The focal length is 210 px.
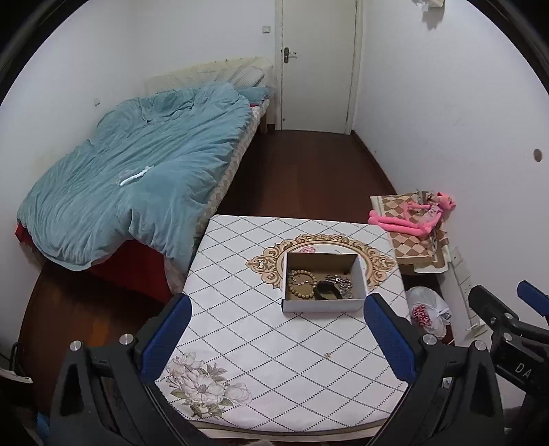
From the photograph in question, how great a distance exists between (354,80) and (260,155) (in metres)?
1.42

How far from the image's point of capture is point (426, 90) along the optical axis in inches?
31.03

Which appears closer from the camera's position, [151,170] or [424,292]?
[151,170]

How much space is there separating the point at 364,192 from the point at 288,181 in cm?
60.1

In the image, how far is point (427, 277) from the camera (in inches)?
36.23

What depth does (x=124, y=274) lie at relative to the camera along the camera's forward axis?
2.083 feet

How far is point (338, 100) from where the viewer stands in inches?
78.82

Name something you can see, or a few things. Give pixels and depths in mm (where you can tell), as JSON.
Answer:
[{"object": "small white cardboard box", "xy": [323, 304], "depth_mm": 407}, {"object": "pink plush toy", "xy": [422, 230]}, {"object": "white plastic bag", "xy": [429, 312], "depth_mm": 659}, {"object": "silvery chain", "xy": [341, 281]}, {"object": "blue quilt", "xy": [137, 165], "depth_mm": 735}, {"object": "wooden bead bracelet", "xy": [300, 282]}]

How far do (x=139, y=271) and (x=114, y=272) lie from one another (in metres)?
0.19

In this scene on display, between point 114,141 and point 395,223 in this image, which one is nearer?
point 395,223

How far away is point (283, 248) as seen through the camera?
572 mm

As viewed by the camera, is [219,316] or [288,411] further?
[219,316]

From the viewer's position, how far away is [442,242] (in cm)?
81.0

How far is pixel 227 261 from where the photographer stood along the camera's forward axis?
1.785 feet

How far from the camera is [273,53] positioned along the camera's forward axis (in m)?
1.61

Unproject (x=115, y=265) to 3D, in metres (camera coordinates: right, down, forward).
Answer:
(-0.599, 0.121, 0.610)

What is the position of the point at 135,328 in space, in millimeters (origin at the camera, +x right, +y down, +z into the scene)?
(-686, 464, 778)

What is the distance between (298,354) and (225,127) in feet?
3.22
